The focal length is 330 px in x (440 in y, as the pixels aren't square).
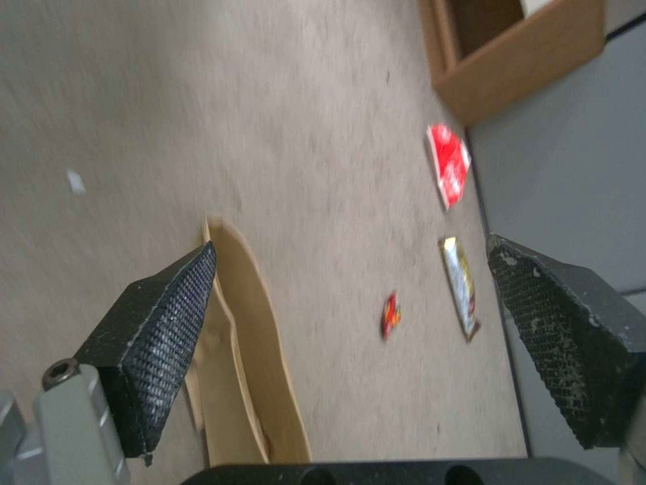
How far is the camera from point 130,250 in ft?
0.867

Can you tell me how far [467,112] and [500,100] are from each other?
0.115 meters

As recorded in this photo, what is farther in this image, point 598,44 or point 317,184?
point 598,44

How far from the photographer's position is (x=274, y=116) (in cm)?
42.0

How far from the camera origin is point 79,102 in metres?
0.258

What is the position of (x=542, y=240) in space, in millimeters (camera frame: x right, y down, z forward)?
(672, -7, 997)

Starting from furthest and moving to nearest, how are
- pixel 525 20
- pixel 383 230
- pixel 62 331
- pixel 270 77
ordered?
1. pixel 525 20
2. pixel 383 230
3. pixel 270 77
4. pixel 62 331

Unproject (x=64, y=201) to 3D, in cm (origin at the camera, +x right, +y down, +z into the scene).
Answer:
(-19.0, -2.4, 23.8)

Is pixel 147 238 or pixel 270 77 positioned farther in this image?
pixel 270 77

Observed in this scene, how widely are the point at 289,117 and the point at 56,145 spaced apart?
0.861 ft

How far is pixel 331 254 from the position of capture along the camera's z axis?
463 mm

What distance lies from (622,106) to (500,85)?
309 mm

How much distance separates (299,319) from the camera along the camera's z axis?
39.4cm

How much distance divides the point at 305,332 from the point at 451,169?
630 millimetres

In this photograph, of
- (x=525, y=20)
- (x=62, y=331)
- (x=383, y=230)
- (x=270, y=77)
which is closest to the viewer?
(x=62, y=331)

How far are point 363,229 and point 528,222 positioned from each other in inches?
29.73

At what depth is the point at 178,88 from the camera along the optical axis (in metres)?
0.325

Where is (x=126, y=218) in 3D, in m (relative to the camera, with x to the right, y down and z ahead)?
(-0.161, -0.015, 0.267)

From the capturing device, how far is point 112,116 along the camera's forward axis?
0.900 ft

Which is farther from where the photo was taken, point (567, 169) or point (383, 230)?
point (567, 169)

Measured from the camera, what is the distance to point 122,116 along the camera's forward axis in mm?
280

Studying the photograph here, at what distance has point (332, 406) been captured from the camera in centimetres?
41.0

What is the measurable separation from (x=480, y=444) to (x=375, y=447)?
42.4 cm
